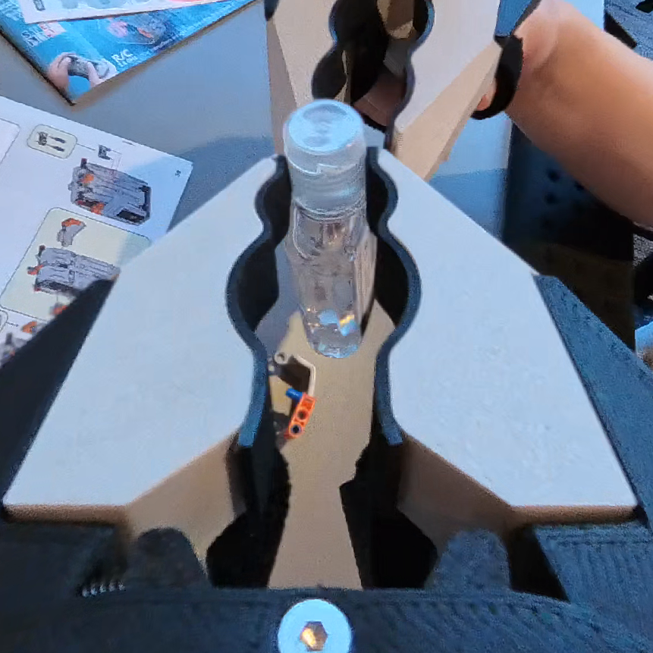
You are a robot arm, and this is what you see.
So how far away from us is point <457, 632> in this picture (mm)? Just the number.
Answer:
56
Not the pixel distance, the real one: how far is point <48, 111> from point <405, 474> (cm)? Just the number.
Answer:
37.0
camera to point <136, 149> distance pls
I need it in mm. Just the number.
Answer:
369
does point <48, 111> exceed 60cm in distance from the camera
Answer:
No.
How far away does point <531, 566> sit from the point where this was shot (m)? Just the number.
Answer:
0.067
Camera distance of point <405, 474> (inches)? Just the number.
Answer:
3.0
